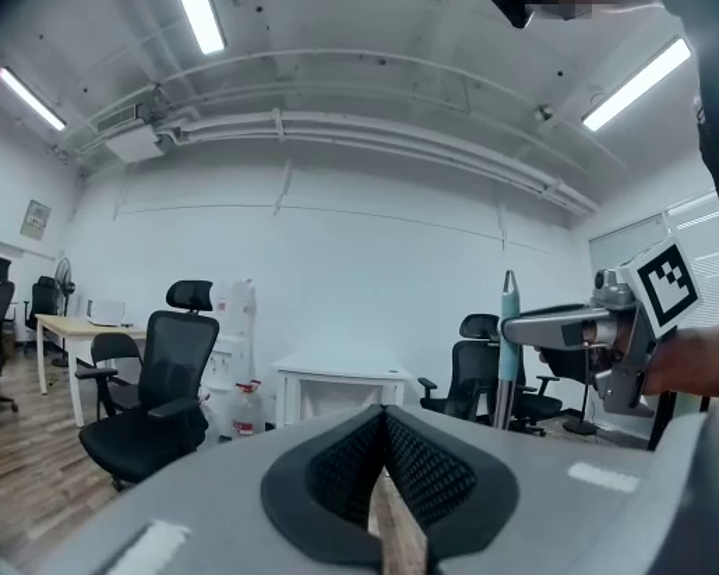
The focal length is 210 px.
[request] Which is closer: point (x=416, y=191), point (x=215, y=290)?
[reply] Point (x=215, y=290) is nearer.
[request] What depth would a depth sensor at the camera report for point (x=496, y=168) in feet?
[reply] 5.6 ft.
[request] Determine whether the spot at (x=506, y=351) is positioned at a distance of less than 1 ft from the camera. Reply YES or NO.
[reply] YES
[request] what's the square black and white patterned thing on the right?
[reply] It's a fiducial marker, the kind used for visual tracking.
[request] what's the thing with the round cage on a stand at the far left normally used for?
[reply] It's a fan, used to move air and keep people cool.
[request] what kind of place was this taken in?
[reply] It's an office or workroom with white walls and a wood-look floor.
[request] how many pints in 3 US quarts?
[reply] 6 pints
